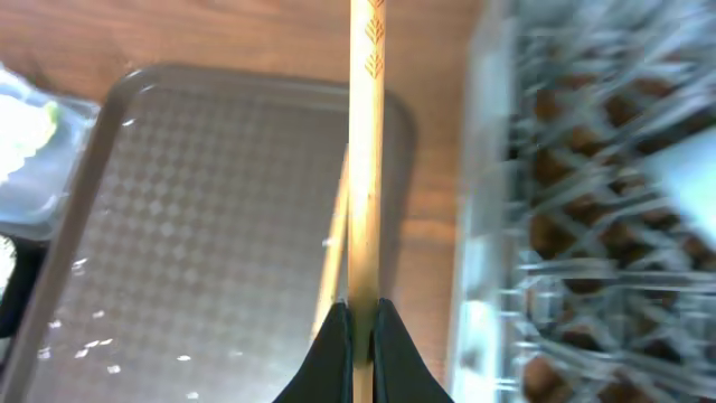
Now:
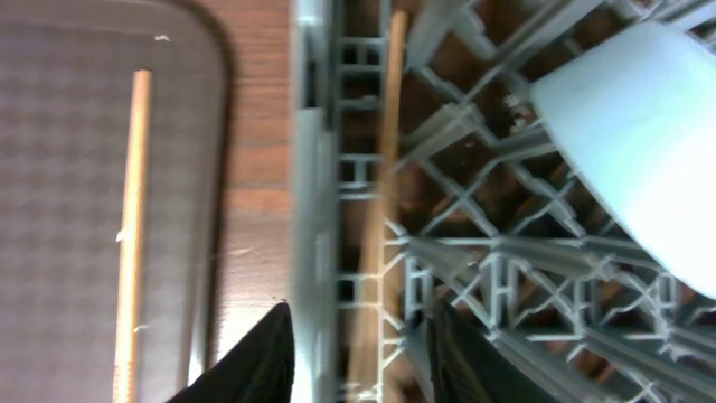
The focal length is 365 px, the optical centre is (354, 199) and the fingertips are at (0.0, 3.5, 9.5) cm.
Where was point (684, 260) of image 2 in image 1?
out of view
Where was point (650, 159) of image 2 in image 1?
out of view
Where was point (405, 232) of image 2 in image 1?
[541, 259]
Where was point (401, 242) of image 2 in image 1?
[538, 266]
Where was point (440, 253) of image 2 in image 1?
[571, 275]
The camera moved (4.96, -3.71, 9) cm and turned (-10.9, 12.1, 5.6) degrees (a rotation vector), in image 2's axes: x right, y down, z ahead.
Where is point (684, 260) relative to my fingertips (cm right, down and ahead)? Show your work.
Same point in image 1: out of view, so can't triangulate
Depth ≈ 12.1 cm
Right of the camera ≈ 11.1 cm
Down from the camera ≈ 2.0 cm
Offset = (right, down, depth) - fingertips = (11.1, 2.0, 12.1) - (0.0, 3.5, 9.5) = (11.1, -1.5, 2.6) cm
Between the fingers? no
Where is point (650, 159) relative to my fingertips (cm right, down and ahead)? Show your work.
Same point in image 1: out of view, so can't triangulate
Depth ≈ 11.9 cm
Right of the camera = (x - centre x) * depth / focal length = (650 - 354) * 11.9 / 365 = 9.7 cm
Down from the camera = (y - centre y) * depth / focal length = (159 - 199) * 11.9 / 365 = -1.3 cm
Offset = (right, down, depth) - fingertips = (9.7, -1.3, 11.9) - (0.0, 3.5, 9.5) = (9.7, -4.8, 2.4) cm
Between the fingers? no
